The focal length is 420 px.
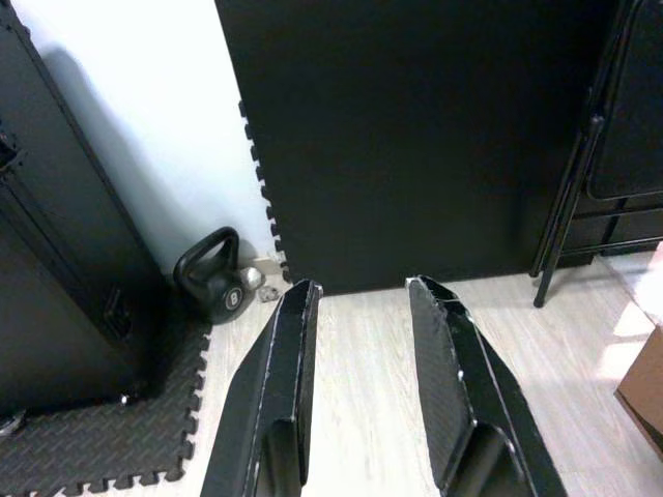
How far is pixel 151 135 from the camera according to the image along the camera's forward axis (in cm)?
94.3

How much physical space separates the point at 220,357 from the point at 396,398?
1.446 ft

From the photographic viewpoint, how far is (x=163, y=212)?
1084mm

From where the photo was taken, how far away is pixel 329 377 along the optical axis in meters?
0.96

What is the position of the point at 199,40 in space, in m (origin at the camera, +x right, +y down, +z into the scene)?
(-0.265, -0.408, 0.824)

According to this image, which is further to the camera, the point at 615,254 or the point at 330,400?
the point at 615,254

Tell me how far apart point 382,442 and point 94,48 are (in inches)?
37.97

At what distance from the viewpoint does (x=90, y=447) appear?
34.92 inches

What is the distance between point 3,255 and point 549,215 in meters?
1.01

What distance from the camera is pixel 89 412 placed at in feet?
3.11

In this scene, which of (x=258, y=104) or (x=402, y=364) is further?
(x=402, y=364)

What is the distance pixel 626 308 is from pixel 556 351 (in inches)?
8.92

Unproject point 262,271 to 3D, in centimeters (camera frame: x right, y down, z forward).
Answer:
(-20.6, 6.8, 120.9)

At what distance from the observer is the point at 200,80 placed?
0.87m

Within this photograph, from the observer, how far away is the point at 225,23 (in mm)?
698

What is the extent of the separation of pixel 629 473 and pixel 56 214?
1118mm

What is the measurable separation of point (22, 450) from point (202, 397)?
38.6cm

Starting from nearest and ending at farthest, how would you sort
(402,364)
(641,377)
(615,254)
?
(641,377), (402,364), (615,254)

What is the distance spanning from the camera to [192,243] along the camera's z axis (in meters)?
1.16

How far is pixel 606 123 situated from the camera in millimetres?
730

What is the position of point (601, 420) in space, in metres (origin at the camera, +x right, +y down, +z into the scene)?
(0.520, 0.337, 0.815)

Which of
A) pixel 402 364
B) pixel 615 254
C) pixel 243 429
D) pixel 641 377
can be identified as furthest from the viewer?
pixel 615 254

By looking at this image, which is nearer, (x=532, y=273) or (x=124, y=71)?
(x=124, y=71)
